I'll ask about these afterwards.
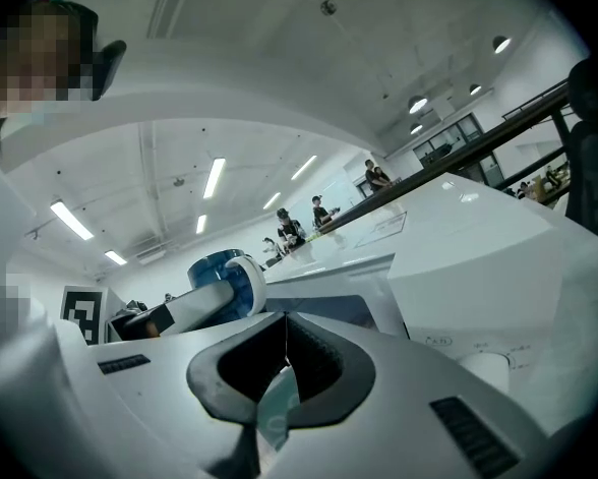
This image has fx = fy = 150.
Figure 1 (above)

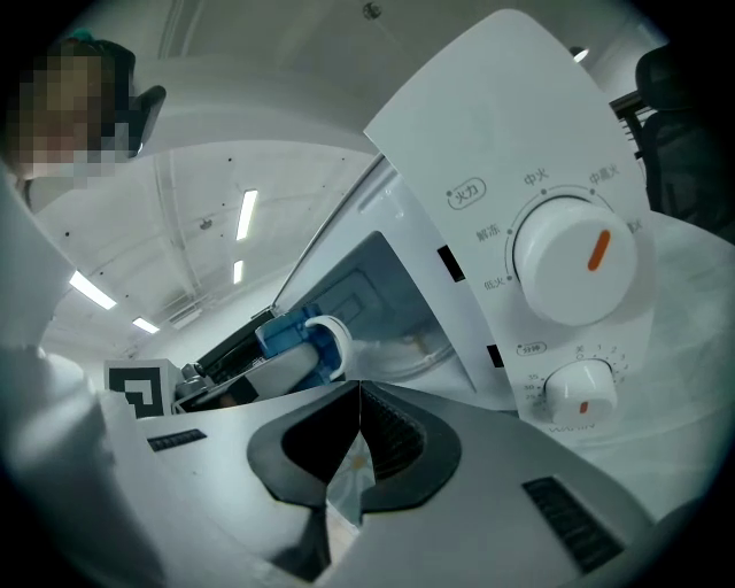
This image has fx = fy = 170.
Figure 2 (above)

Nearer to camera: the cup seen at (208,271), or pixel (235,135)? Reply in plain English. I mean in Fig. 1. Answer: It looks like the cup seen at (208,271) is nearer.
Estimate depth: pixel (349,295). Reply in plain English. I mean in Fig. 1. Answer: 0.13 m, roughly.
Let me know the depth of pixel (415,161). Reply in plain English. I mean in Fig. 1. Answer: Approximately 4.41 m.
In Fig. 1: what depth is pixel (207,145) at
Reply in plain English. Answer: 2.59 m or so.
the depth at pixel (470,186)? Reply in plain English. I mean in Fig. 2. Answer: Estimated at 0.05 m.
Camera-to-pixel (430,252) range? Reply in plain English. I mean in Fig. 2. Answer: The depth is 0.10 m.
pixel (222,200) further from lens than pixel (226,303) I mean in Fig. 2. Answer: no
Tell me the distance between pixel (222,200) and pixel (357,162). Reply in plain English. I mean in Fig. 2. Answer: 3.19 m
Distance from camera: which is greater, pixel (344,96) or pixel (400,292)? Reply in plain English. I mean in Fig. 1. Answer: Farther: pixel (344,96)
